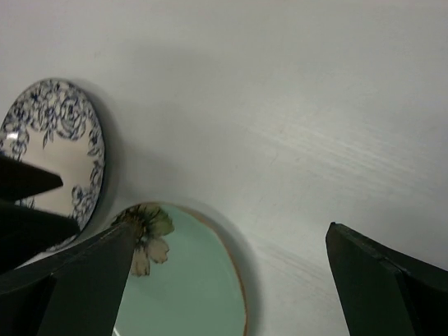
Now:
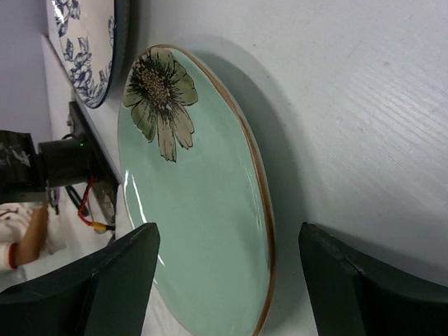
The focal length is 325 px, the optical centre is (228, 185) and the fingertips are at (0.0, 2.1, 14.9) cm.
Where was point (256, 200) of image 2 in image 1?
[231, 278]
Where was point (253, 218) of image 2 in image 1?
[230, 290]
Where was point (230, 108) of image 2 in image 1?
[209, 227]
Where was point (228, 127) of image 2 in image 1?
[205, 239]
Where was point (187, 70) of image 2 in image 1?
[169, 213]
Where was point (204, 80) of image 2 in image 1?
[184, 217]
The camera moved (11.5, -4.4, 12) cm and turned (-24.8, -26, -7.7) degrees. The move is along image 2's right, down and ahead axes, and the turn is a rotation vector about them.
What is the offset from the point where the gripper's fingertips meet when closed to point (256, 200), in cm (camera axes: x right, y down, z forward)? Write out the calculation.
Match in image 1: (231, 278)
Lens distortion: small
With the camera's turn undone = (231, 278) rotated by (24.8, 26, 7.7) degrees = (386, 145)
Parallax in x = 386 − 256 = 130 px
Pixels from centre = 386 − 228 = 158 px
Depth = (focal length × move right − pixels from centre × move ahead) / parallax = (325 × 11.5 − 158 × 12) / 130 = (3737.5 − 1896) / 130 = 1841.5 / 130 = 14.2 cm
Right of the camera = (x − centre x) × depth / focal length = (256 − 228) × 14.2 / 325 = 1.2 cm
Down from the camera = (y − centre y) × depth / focal length = (200 − 185) × 14.2 / 325 = 0.7 cm
From the fingertips = (right, down, depth) − fingertips = (1.2, 0.7, 14.2) − (0.0, 2.1, 14.9) = (1.2, -1.4, -0.7) cm
Between the fingers? maybe
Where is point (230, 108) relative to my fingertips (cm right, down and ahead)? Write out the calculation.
Match in image 1: (209, 227)
Lens distortion: small
With the camera's turn undone = (209, 227) rotated by (24.8, 26, 7.7) degrees = (373, 86)
Parallax in x = 373 − 230 = 143 px
Pixels from centre = 373 − 228 = 145 px
Depth = (focal length × move right − pixels from centre × move ahead) / parallax = (325 × 11.5 − 145 × 12) / 143 = (3737.5 − 1740) / 143 = 1997.5 / 143 = 14.0 cm
Right of the camera = (x − centre x) × depth / focal length = (230 − 228) × 14.0 / 325 = 0.1 cm
Down from the camera = (y − centre y) × depth / focal length = (108 − 185) × 14.0 / 325 = -3.3 cm
From the fingertips = (right, down, depth) − fingertips = (0.1, -3.3, 14.0) − (0.0, 2.1, 14.9) = (0.1, -5.4, -0.9) cm
Between the fingers? no
